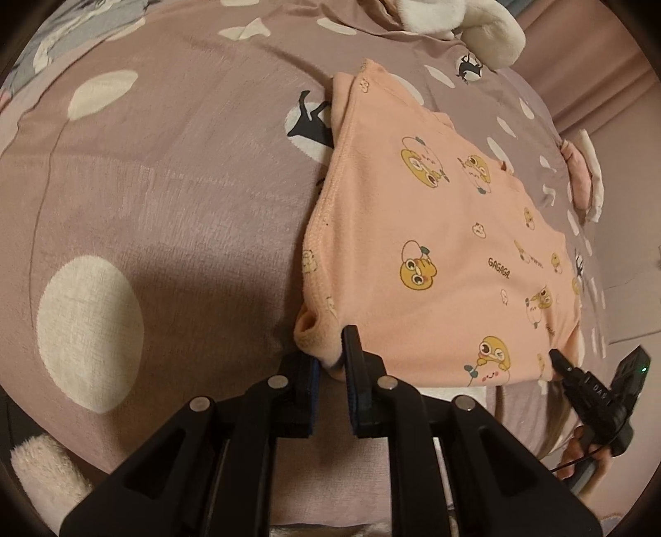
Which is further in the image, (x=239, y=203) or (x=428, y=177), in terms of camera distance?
(x=428, y=177)

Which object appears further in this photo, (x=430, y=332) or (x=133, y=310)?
(x=430, y=332)

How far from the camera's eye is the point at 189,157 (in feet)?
0.349

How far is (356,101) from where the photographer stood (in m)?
0.136

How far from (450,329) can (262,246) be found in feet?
0.349

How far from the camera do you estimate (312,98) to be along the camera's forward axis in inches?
6.09

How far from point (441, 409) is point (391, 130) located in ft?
0.502

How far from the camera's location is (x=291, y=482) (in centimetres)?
7.9

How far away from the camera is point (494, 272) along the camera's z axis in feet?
0.494

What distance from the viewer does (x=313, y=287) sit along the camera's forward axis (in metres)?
0.099

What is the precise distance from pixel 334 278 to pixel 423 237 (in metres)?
0.058

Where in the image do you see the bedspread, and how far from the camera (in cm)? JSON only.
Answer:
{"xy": [174, 198], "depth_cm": 9.8}

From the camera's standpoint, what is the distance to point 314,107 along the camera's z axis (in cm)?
15.2

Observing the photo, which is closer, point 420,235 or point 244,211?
point 244,211

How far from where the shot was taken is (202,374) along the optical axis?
0.082 metres

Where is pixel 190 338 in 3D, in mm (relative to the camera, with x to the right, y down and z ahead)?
(-54, 26, 85)

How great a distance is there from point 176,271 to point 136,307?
2.4 centimetres

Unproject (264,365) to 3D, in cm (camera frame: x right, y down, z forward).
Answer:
(-2.6, 3.8, 9.3)
